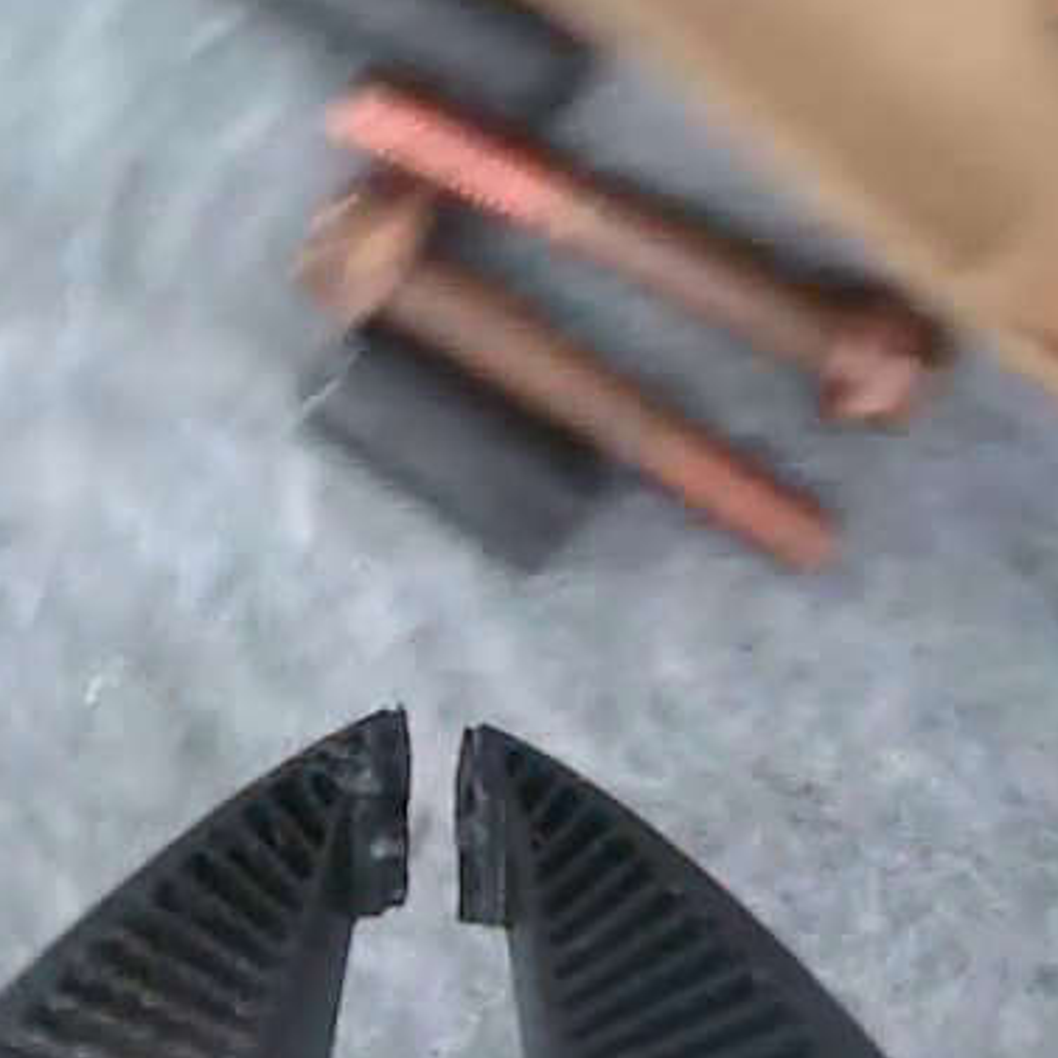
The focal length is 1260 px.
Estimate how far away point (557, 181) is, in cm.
14.7
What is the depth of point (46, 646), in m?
0.17
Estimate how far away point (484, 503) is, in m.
0.15
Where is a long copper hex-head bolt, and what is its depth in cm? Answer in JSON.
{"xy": [366, 265], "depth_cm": 14.3}
